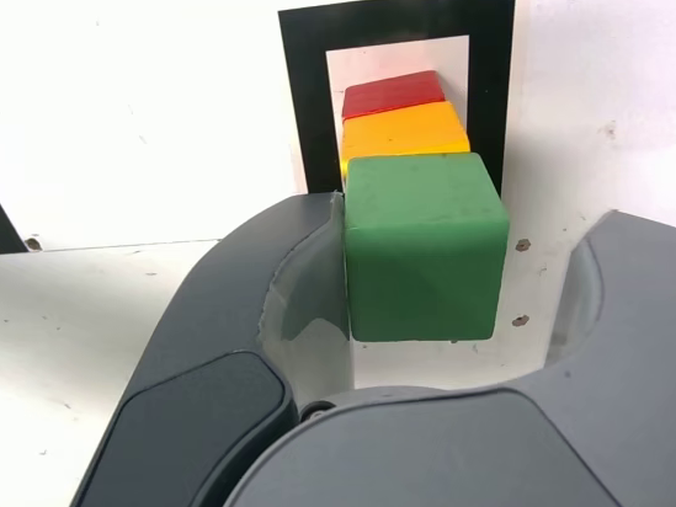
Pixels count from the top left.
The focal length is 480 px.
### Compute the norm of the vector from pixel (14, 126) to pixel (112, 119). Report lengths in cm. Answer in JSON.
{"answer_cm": 5.1}

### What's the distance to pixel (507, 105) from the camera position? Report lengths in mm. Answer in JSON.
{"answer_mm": 216}

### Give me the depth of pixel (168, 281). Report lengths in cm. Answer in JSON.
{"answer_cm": 28.4}

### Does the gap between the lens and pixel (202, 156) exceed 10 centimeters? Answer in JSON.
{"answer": true}

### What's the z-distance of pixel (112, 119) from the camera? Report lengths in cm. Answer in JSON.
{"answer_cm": 22.8}

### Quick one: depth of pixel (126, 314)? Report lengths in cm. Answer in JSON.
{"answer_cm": 30.2}

